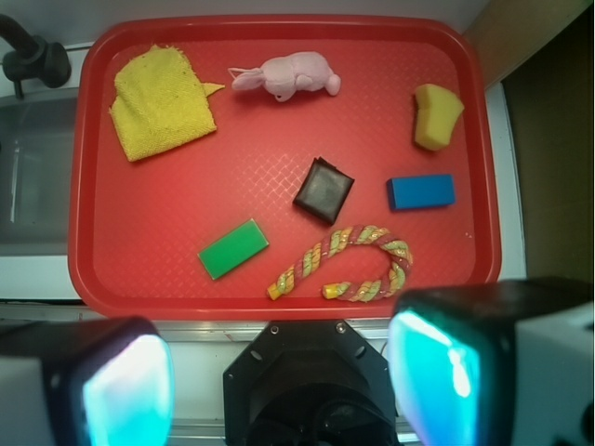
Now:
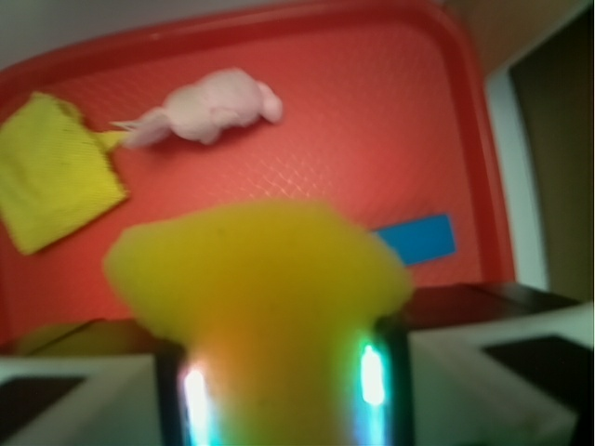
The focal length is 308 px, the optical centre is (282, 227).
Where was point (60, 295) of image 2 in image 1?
[149, 196]
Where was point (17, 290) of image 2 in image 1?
[110, 188]
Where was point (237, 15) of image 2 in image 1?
[317, 18]
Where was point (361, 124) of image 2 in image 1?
[394, 106]
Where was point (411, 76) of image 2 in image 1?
[432, 80]
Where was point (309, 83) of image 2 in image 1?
[360, 73]
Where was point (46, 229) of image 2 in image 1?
[152, 141]
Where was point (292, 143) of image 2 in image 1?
[343, 112]
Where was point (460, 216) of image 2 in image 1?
[459, 182]
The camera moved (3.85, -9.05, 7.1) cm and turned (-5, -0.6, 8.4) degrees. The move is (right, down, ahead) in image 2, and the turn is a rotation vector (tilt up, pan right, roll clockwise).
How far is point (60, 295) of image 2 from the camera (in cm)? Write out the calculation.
Same point in image 1: (149, 196)
Lens distortion: too large to triangulate
Depth by eye ≈ 22.8 cm
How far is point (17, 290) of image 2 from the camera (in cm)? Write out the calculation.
Same point in image 1: (110, 188)
Lens distortion: too large to triangulate
Depth by eye ≈ 22.8 cm
